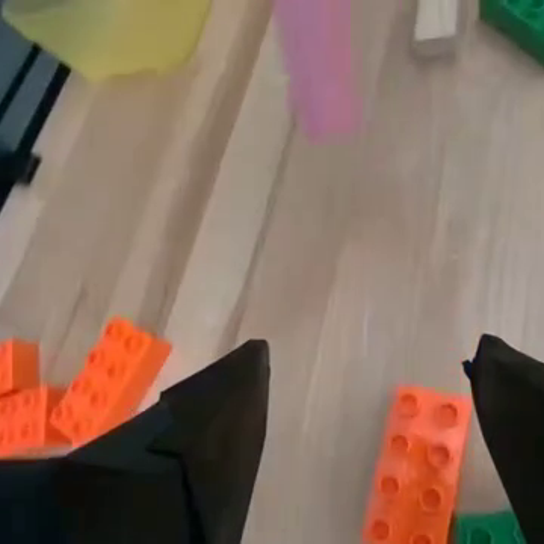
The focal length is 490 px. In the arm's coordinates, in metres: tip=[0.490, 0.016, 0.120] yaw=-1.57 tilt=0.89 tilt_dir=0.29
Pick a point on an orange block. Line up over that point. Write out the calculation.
Orange block: pixel (419, 463)
Spot straight below the gripper: (436, 431)
Gap right in the image ≈ -0.008 m
Gap up in the image ≈ -0.012 m
Image right, in the arm's axes = (cos(yaw), sin(yaw)) = (cos(-1.57), sin(-1.57)) = (0.001, -1.000)
Image up, in the arm's axes = (-sin(yaw), cos(yaw)) = (1.000, 0.001)
Move = gap right × image right + gap up × image up = -0.008 × (0.001, -1.000) + (-0.012) × (1.000, 0.001) = (-0.012, 0.008) m
New position = tip + move = (0.490, 0.016) + (-0.012, 0.008) = (0.478, 0.024) m
Length of the move = √((-0.012)² + 0.008²) = 0.014 m
Lined up already (within 0.02 m)? 0.014 < 0.02, so yes
